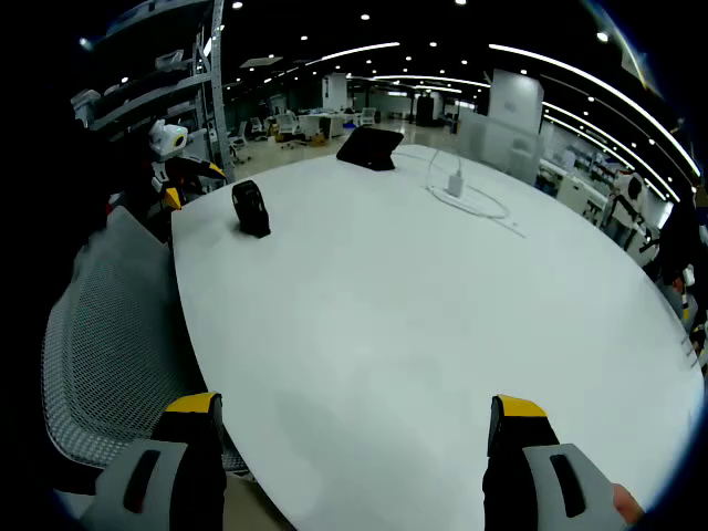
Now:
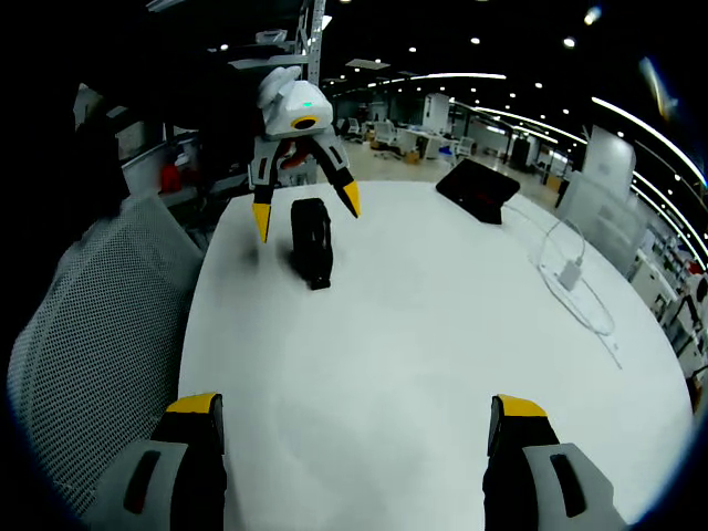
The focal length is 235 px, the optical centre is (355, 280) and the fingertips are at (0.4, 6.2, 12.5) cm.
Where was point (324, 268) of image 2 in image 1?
[263, 224]
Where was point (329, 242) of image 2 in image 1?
[263, 205]
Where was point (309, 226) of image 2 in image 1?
[247, 196]
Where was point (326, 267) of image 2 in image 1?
[268, 221]
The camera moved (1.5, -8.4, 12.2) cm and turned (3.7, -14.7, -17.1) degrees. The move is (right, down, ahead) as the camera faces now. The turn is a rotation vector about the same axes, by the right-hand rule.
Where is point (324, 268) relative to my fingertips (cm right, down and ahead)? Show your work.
In image 1: (263, 224)
Lens distortion: too large to triangulate
Estimated depth ~ 27.2 cm
Right of the camera = (x - centre x) * depth / focal length = (324 - 355) * 27.2 / 235 = -3.6 cm
Down from the camera = (y - centre y) * depth / focal length = (268 - 280) * 27.2 / 235 = -1.4 cm
Offset = (right, down, depth) - fingertips = (-3.6, -1.4, 27.2) - (0.4, 6.2, 12.5) = (-4.0, -7.6, 14.7) cm
Would the fingertips close on that exact spot? no
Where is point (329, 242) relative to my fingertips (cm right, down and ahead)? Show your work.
In image 1: (263, 205)
Lens distortion: too large to triangulate
Estimated depth ~ 27.5 cm
Right of the camera ~ -3.2 cm
Down from the camera ~ -4.5 cm
Offset = (right, down, depth) - fingertips = (-3.2, -4.5, 27.5) - (0.4, 6.2, 12.5) = (-3.6, -10.7, 15.0) cm
Would the fingertips close on that exact spot? no
